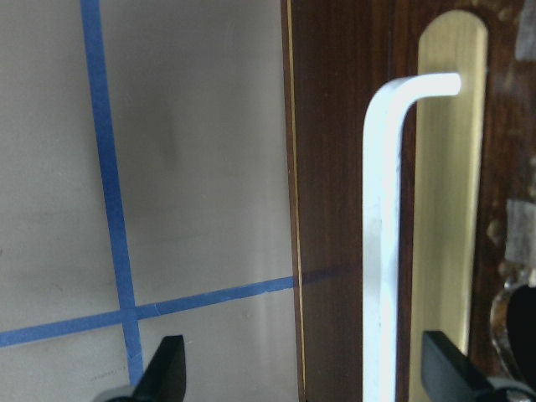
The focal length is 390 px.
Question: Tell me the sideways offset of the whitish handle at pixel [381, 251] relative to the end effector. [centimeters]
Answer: right by 2.8

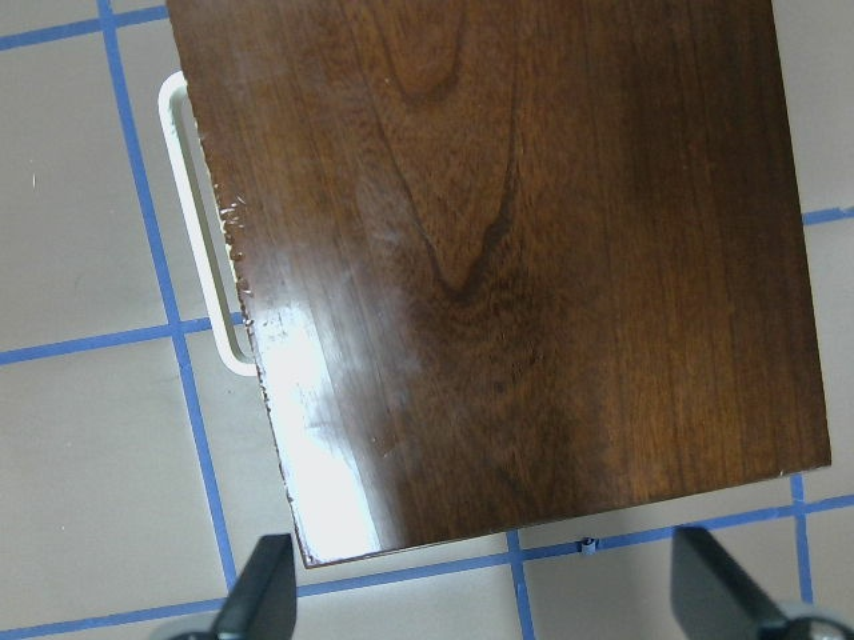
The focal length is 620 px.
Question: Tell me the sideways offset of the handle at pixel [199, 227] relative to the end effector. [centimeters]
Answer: left by 14.0

